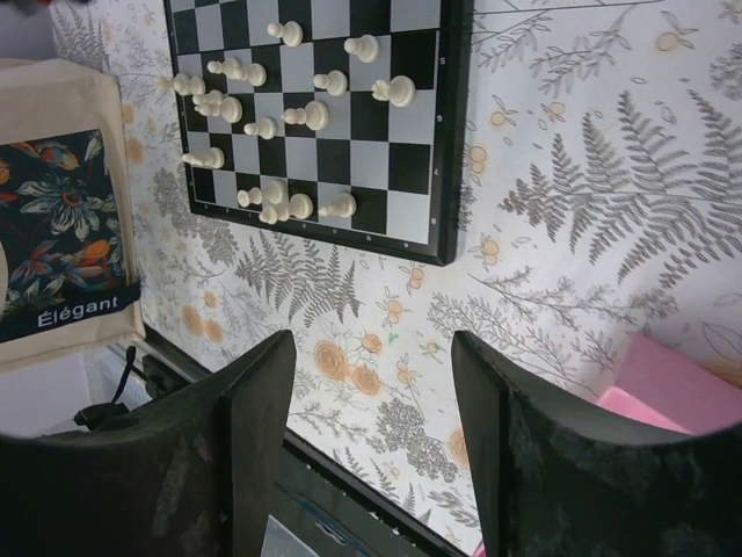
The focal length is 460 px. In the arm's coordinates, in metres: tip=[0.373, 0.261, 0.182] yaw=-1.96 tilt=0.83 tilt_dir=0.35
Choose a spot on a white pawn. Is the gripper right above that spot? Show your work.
White pawn: pixel (333, 81)
Where the gripper would land: (535, 248)
Error right in the image ≈ -0.134 m
Error up in the image ≈ 0.104 m
Image right, in the arm's axes = (cos(yaw), sin(yaw)) = (cos(-1.96), sin(-1.96)) = (-0.379, -0.925)
Image up, in the arm's axes = (-sin(yaw), cos(yaw)) = (0.925, -0.379)
Move = error right × image right + error up × image up = -0.134 × (-0.379, -0.925) + 0.104 × (0.925, -0.379) = (0.147, 0.085) m
Goal = tip + move = (0.373, 0.261) + (0.147, 0.085) = (0.520, 0.346) m
Length of the move = √(0.147² + 0.085²) = 0.170 m
Lined up (within 0.02 m)? 0.170 ≥ 0.02, so no
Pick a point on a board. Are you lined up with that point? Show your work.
Board: pixel (390, 156)
Where the gripper would land: (535, 248)
Error right in the image ≈ -0.094 m
Error up in the image ≈ 0.055 m
Image right, in the arm's axes = (cos(yaw), sin(yaw)) = (cos(-1.96), sin(-1.96)) = (-0.379, -0.925)
Image up, in the arm's axes = (-sin(yaw), cos(yaw)) = (0.925, -0.379)
Move = error right × image right + error up × image up = -0.094 × (-0.379, -0.925) + 0.055 × (0.925, -0.379) = (0.087, 0.066) m
Goal = tip + move = (0.373, 0.261) + (0.087, 0.066) = (0.460, 0.327) m
Length of the move = √(0.087² + 0.066²) = 0.109 m
Lined up (within 0.02 m)? 0.109 ≥ 0.02, so no
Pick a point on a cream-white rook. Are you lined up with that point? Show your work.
Cream-white rook: pixel (313, 116)
Where the gripper would land: (535, 248)
Error right in the image ≈ -0.150 m
Error up in the image ≈ 0.082 m
Image right, in the arm's axes = (cos(yaw), sin(yaw)) = (cos(-1.96), sin(-1.96)) = (-0.379, -0.925)
Image up, in the arm's axes = (-sin(yaw), cos(yaw)) = (0.925, -0.379)
Move = error right × image right + error up × image up = -0.150 × (-0.379, -0.925) + 0.082 × (0.925, -0.379) = (0.133, 0.108) m
Goal = tip + move = (0.373, 0.261) + (0.133, 0.108) = (0.506, 0.369) m
Length of the move = √(0.133² + 0.108²) = 0.171 m
Lined up (within 0.02 m)? 0.171 ≥ 0.02, so no
